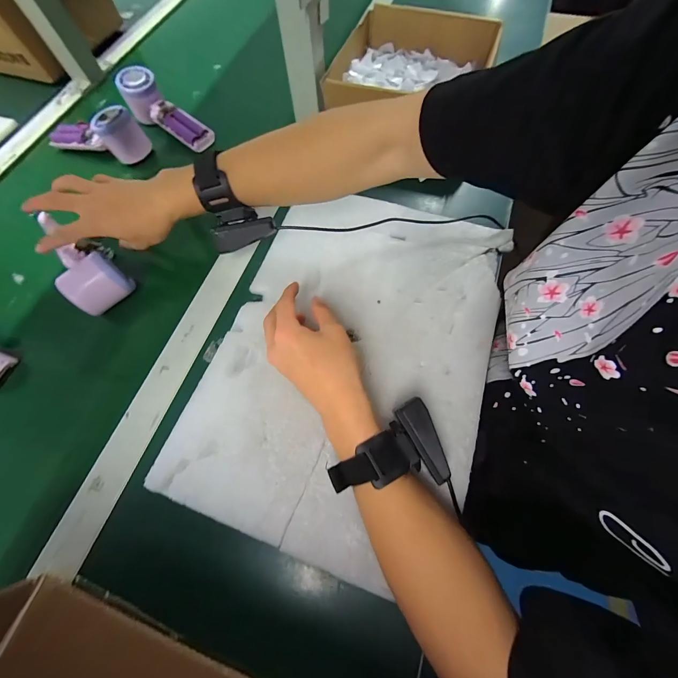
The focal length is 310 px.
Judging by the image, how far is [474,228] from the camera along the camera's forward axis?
1.288 feet

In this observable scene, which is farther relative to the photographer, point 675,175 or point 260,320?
point 260,320

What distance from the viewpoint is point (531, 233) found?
0.383m

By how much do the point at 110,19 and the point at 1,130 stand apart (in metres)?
0.315

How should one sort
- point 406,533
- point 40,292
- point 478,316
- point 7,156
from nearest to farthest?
point 406,533
point 478,316
point 40,292
point 7,156

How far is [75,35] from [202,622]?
2.772ft

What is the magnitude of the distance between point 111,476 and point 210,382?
5.13 inches

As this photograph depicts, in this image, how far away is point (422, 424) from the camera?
10.67 inches

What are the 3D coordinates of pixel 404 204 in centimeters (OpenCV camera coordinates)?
(8.5, -17.7, 40.7)

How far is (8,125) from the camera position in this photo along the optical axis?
0.508 m

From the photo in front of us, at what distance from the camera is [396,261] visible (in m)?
0.377

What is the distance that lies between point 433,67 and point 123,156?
496 millimetres

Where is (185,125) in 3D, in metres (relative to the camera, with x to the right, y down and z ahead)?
(-0.236, -0.328, 0.475)

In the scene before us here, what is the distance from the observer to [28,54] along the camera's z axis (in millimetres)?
517

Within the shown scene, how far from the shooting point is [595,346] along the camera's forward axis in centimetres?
21.2

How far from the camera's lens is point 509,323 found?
27.4 cm

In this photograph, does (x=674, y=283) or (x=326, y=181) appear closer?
(x=674, y=283)

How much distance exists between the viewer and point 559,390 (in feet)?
0.737

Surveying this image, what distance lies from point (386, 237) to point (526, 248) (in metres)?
0.179

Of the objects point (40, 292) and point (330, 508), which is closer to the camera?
point (330, 508)

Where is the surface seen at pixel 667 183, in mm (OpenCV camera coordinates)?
(180, -85, 170)

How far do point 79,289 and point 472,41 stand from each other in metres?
0.656

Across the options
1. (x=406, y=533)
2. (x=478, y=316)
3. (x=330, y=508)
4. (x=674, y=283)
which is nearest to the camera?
(x=674, y=283)
